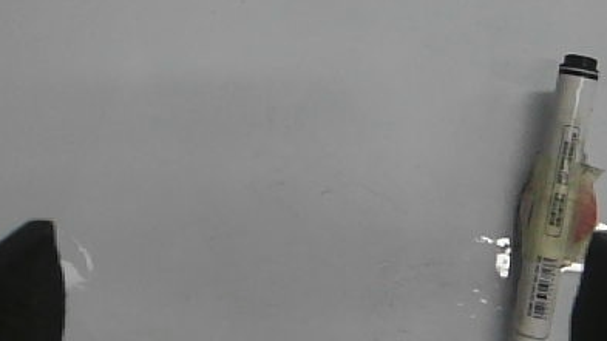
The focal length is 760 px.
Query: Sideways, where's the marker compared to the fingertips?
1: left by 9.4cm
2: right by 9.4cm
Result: 2
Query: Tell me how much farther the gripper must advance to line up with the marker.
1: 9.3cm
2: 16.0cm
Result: 2
